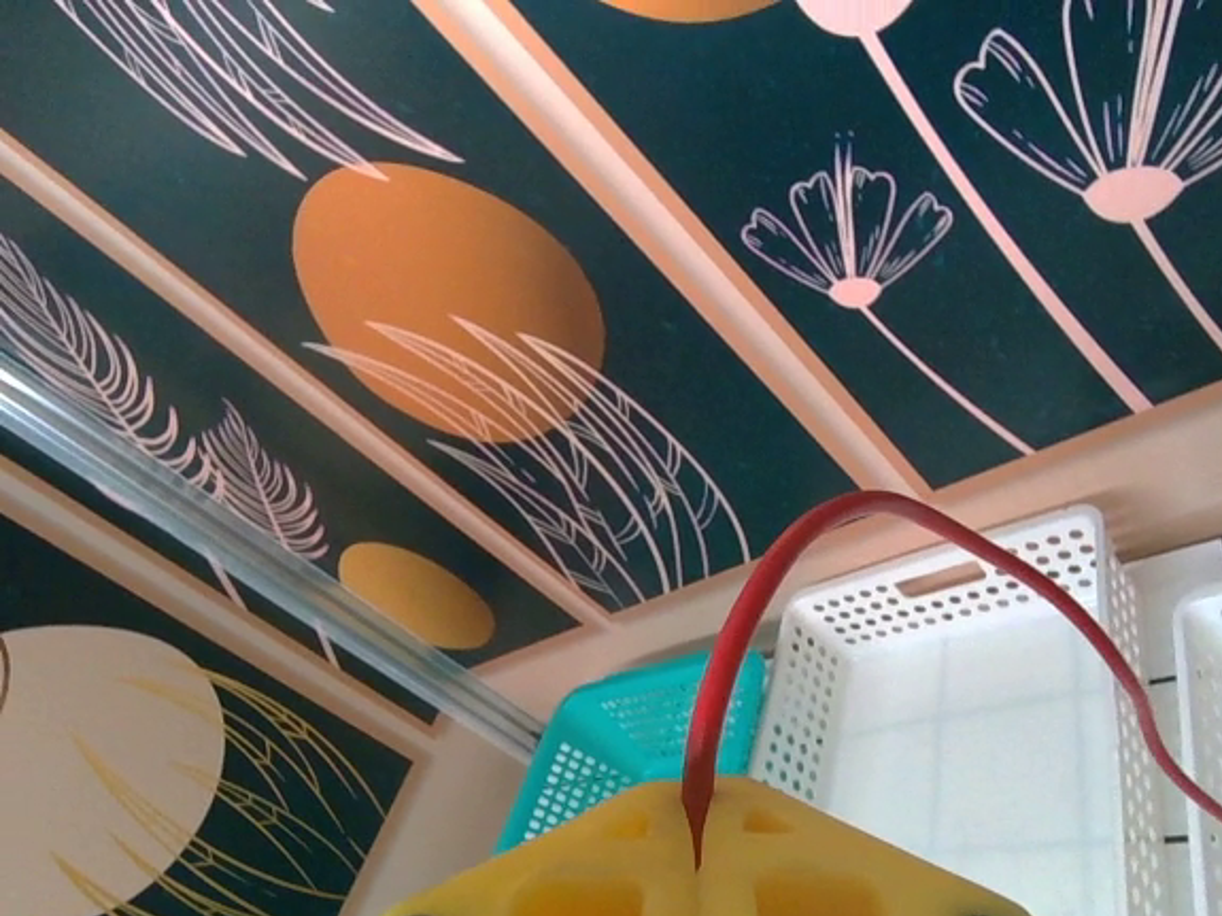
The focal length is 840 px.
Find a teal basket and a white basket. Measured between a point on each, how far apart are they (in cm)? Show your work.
Teal basket: at (617, 734), depth ≈ 78.9 cm
White basket: at (946, 721), depth ≈ 60.0 cm
Gap across the image ≈ 25.6 cm
Depth gap = 78.9 - 60.0 = 18.9 cm
Distance = √(gap across the image² + depth gap²) = √(25.6² + 18.9²) = 31.8 cm
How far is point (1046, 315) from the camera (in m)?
0.477
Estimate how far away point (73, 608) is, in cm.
75.4
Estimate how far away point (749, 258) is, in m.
0.497
